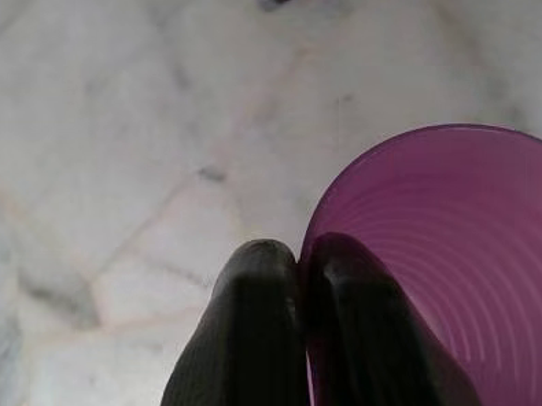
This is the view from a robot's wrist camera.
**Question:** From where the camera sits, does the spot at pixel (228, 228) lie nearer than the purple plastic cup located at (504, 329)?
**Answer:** No.

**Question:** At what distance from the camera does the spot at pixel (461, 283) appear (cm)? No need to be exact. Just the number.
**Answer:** 15

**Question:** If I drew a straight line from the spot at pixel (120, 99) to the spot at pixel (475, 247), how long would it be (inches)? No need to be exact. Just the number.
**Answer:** 26

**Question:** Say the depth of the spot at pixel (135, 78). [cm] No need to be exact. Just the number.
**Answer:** 74

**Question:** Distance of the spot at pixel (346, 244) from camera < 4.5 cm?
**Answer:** No.

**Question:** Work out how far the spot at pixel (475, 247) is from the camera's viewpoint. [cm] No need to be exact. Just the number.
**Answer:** 13

